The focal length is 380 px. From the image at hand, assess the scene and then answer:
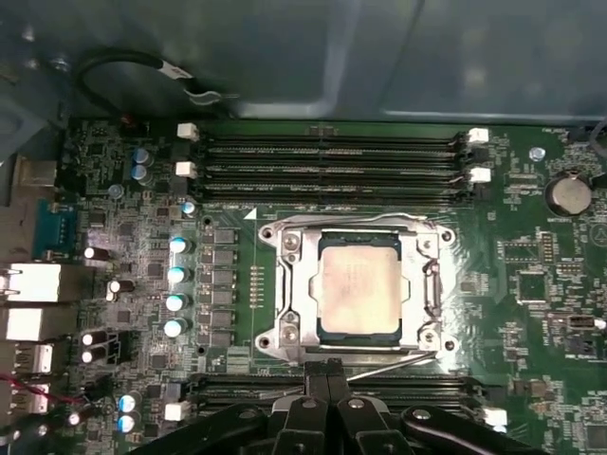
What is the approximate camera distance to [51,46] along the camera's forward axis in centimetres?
14.4

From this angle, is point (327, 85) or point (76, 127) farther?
point (76, 127)

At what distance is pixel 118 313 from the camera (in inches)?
7.59

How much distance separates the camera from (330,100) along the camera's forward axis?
0.627 ft

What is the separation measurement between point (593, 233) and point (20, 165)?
292 millimetres

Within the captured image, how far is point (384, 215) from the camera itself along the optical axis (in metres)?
0.196

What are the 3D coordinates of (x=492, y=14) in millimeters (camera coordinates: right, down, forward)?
(65, -74, 127)

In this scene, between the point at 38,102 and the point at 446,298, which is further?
the point at 446,298

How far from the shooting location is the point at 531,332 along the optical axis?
19.4cm

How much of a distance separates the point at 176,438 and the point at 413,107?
7.04 inches

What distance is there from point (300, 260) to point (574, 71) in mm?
148

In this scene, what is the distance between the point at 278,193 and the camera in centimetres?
19.8

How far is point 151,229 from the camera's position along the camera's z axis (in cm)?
19.9

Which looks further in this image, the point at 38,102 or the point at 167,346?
the point at 167,346

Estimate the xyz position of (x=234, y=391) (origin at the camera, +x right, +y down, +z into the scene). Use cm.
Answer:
(-3.3, 8.0, 18.6)

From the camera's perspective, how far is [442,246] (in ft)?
0.648

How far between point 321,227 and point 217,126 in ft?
0.261
